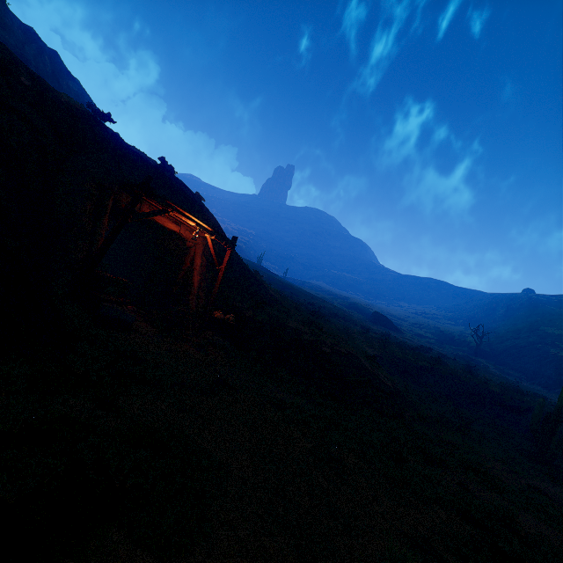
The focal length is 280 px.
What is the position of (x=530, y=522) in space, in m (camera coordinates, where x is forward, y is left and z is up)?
(5.99, -5.31, -5.14)

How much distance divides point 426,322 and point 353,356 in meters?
69.4

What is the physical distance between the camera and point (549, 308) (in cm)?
6631

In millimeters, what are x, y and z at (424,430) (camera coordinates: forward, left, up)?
(10805, -5487, -5723)

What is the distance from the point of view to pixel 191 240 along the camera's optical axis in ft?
47.1

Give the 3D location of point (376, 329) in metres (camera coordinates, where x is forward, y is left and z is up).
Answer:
(42.00, -14.24, -7.15)

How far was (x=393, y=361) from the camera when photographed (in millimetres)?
21516

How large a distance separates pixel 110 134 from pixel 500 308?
93781 millimetres

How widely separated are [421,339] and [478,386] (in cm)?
4105

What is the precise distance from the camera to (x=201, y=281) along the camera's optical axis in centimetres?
1431

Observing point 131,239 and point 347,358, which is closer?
point 347,358

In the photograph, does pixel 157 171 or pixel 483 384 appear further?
pixel 483 384

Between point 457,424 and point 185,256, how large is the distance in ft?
55.7

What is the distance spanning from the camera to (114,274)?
1916 centimetres

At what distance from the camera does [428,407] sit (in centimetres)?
1476

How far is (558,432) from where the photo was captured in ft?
43.0

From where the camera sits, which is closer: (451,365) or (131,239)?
(131,239)

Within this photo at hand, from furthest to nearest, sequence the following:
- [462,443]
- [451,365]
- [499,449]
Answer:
[451,365]
[499,449]
[462,443]

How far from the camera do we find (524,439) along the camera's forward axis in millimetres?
17688

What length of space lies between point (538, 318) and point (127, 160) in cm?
8101

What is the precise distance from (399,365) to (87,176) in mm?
22019

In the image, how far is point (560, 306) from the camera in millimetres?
68312

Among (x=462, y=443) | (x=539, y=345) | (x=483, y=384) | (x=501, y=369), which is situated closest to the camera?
(x=462, y=443)
